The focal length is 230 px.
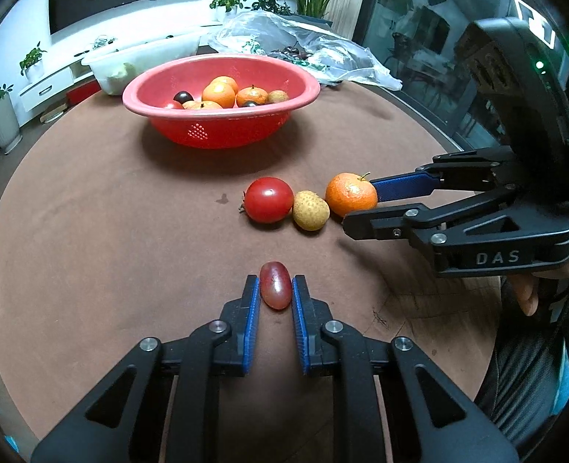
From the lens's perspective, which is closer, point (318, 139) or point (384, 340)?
point (384, 340)

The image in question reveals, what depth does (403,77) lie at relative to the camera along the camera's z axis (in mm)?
1802

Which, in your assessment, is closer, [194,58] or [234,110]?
[234,110]

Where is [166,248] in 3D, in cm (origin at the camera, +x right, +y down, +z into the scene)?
(-7.8, 1.2, 13.5)

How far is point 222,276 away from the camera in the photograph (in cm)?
13.2

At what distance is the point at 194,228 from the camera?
0.147 meters

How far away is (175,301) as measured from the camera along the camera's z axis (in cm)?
11.8

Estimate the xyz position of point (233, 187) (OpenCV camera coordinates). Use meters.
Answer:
(-0.040, -0.035, 0.173)

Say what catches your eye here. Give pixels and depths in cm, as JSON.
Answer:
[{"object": "brown bench", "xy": [98, 228], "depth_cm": 13.1}, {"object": "orange", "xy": [351, 194], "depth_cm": 15.0}, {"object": "small reddish grape", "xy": [275, 290], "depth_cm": 11.8}]

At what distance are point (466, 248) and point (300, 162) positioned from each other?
0.162m

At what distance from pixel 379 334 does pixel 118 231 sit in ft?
0.632

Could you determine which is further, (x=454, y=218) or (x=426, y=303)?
(x=426, y=303)

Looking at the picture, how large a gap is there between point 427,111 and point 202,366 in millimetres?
2448

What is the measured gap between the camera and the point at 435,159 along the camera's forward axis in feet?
0.482

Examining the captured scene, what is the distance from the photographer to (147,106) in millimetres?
130

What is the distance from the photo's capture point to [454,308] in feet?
0.465

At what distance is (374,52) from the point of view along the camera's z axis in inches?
73.52

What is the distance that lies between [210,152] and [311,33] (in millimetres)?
327
